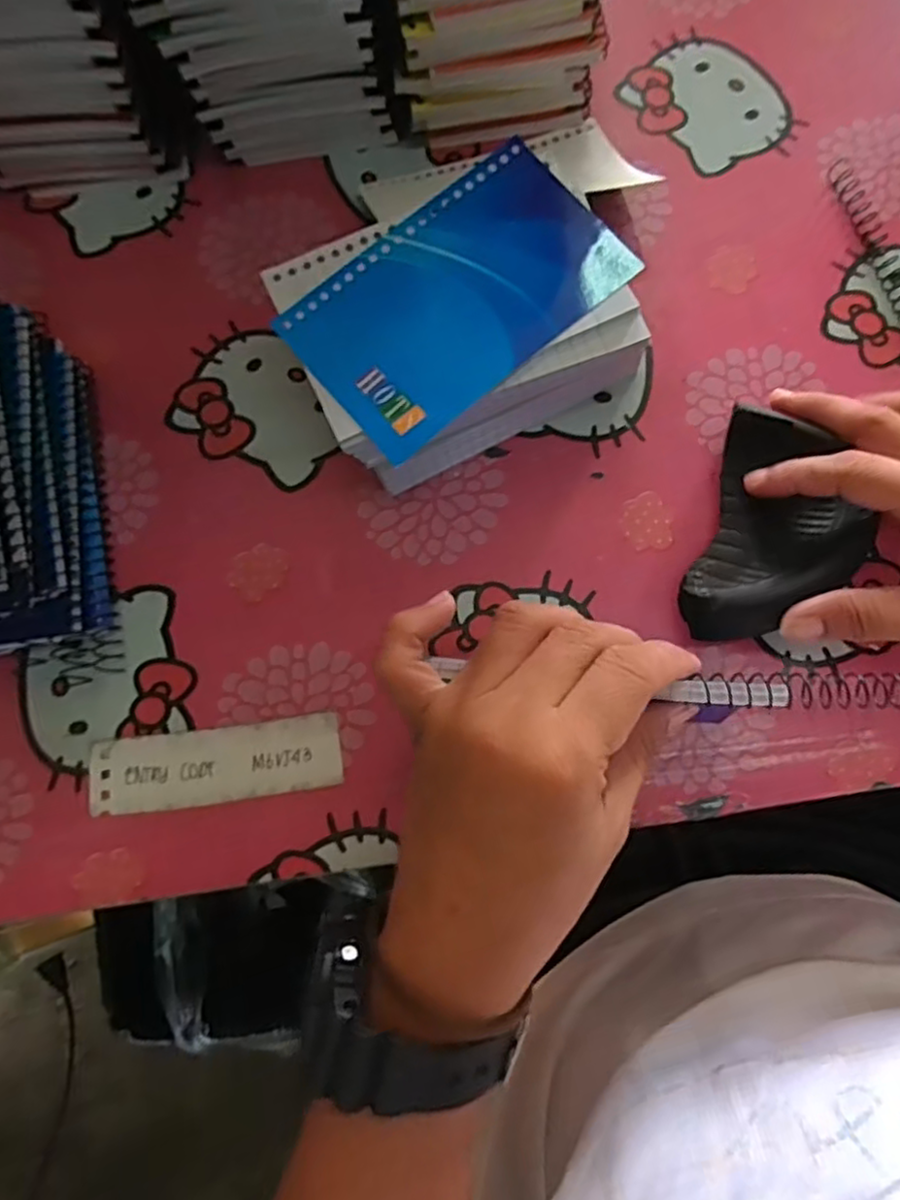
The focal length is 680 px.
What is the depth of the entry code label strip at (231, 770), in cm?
29.4
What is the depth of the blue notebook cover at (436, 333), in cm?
27.3
